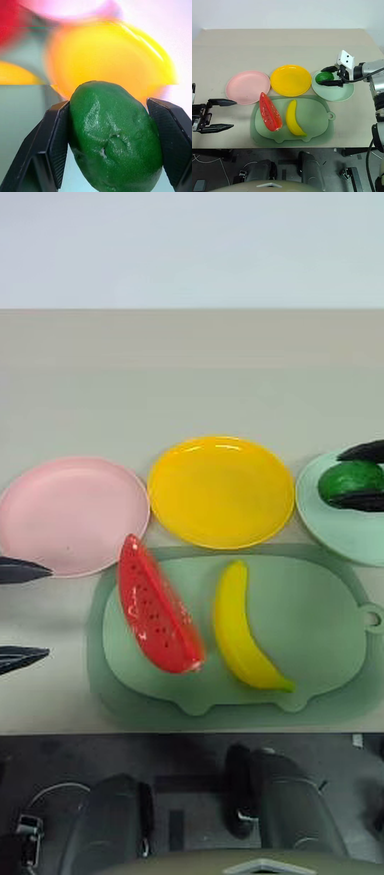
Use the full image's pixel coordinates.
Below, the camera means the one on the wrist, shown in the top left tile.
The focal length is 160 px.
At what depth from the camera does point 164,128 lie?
7.5 centimetres

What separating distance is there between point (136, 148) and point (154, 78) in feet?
0.665

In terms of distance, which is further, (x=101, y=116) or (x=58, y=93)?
(x=58, y=93)

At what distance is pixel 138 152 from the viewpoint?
6.9 centimetres

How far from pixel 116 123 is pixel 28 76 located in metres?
0.167

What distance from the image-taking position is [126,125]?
72 mm

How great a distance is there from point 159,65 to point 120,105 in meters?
0.212

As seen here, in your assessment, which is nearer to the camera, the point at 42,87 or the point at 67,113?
the point at 67,113

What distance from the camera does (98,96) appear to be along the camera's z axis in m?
0.080

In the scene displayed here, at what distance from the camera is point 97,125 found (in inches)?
2.85

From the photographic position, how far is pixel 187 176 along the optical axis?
0.062 meters

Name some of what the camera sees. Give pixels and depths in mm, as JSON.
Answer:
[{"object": "fruit", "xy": [114, 136], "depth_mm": 71}]

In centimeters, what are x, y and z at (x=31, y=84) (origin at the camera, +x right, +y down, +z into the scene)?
(-8.5, -1.5, 20.6)

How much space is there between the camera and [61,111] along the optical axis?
0.254ft

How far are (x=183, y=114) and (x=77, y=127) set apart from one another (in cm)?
5.0

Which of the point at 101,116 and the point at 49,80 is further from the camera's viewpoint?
the point at 49,80

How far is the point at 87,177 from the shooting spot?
3.10 inches

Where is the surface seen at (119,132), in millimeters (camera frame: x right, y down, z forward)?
(10, 16, 70)
